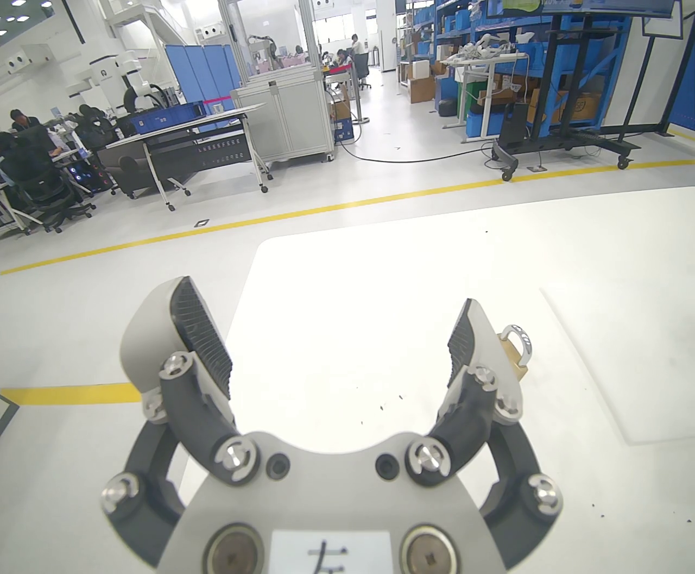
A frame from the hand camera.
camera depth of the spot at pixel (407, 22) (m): 4.86
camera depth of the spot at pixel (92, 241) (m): 2.71
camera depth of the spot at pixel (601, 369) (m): 0.26
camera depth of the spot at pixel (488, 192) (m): 1.96
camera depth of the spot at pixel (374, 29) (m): 5.39
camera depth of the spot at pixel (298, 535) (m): 0.05
